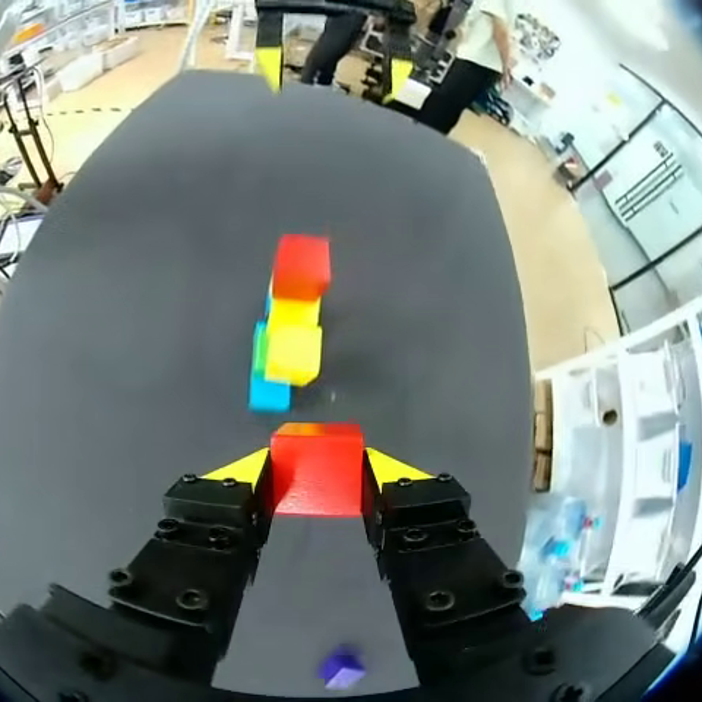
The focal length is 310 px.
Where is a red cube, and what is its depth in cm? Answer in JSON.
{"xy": [300, 263], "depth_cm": 17.5}
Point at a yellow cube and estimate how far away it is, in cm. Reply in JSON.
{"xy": [294, 347], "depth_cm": 18.9}
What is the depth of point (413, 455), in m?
0.28
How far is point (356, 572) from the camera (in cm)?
22.6
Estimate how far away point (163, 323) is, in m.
0.25
